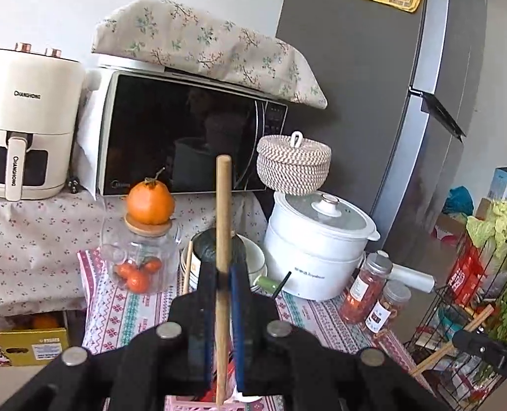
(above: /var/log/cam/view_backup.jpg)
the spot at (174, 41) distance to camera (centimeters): 47.0
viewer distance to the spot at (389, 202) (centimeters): 75.5
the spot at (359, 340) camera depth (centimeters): 53.5
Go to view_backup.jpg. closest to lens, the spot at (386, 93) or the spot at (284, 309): spot at (284, 309)
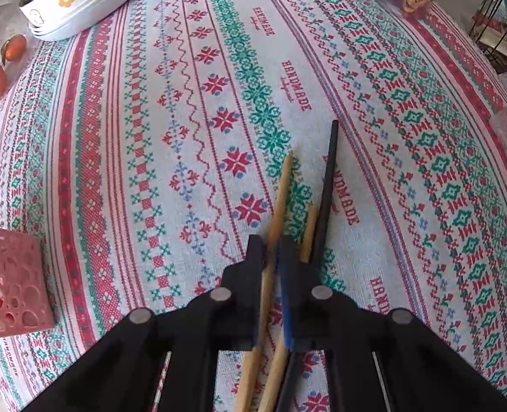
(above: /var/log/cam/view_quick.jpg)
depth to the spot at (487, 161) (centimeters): 12.1
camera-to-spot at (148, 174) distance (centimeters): 14.4
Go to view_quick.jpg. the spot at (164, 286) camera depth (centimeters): 13.0
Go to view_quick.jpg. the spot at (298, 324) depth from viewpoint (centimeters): 7.2
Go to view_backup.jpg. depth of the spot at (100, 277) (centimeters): 54.2
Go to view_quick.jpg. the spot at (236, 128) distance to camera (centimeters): 14.5
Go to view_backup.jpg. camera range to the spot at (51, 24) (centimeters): 53.3
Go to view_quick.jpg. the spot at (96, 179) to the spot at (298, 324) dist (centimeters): 14.7
